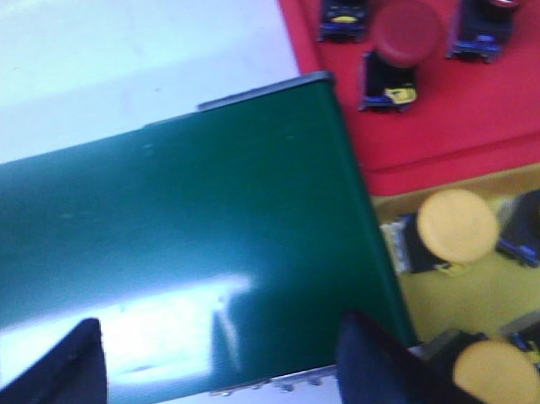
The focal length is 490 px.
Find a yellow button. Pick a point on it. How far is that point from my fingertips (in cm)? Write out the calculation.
Where the fingertips would meet: pixel (230, 352), depth ≈ 11.7 cm
Yellow button: pixel (458, 229), depth ≈ 24.6 cm
Forward = object depth − fingertip depth = 24.6 − 11.7 = 12.9 cm
Right of the fingertips ≈ 11.7 cm
Down from the fingertips ≈ -2.6 cm
Total distance = √(forward² + right² + down²) = √(12.9² + 11.7² + (-2.6)²) = 17.6 cm
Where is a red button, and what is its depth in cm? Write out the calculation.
Location: (405, 29)
Edges: (375, 48), (437, 17)
Apparent span = √((437 − 375)² + (48 − 17)²) = 69 px
True span ≈ 3.6 cm
Depth = focal length × true span / apparent span = 490 × 3.6 / 69 = 25.6 cm
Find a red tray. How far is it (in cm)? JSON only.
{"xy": [472, 124], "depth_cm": 33.0}
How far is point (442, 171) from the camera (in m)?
0.297
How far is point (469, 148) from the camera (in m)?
0.324
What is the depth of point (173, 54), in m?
0.363
